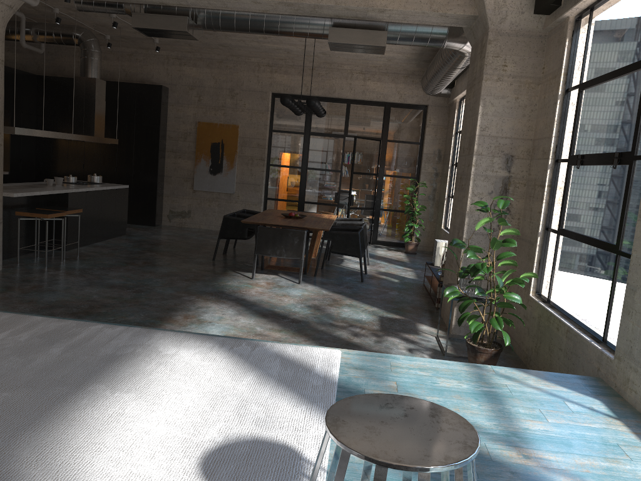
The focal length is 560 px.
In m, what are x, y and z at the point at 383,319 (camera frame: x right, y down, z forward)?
(0.71, 0.89, 6.26)

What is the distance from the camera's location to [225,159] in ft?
40.0

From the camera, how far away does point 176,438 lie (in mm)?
2363

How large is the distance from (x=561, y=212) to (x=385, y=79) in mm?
7671

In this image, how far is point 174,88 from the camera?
1212cm

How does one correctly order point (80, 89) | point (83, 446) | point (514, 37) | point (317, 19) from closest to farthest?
point (83, 446) < point (514, 37) < point (317, 19) < point (80, 89)

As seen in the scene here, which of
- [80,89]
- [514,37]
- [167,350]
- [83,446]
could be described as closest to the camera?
[83,446]

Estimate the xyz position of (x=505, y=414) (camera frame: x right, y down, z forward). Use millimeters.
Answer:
(972, 916, 2916)

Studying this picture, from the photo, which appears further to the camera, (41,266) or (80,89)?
(80,89)

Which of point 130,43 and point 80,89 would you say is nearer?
point 80,89

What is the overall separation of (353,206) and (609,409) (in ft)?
29.6

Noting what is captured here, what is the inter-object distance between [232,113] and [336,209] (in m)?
3.10

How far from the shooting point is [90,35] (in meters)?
9.48

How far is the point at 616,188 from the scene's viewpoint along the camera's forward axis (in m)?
3.83

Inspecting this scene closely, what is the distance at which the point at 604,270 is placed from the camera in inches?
153

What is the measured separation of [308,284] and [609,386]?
469cm

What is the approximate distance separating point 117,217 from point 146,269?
2902 mm

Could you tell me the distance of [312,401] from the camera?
286 cm

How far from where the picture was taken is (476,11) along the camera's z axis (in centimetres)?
570

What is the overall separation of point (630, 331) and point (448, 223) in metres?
7.58

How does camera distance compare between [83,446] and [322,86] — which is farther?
[322,86]

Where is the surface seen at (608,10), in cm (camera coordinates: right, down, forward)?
(220, -176, 426)

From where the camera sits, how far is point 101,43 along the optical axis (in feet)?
38.9
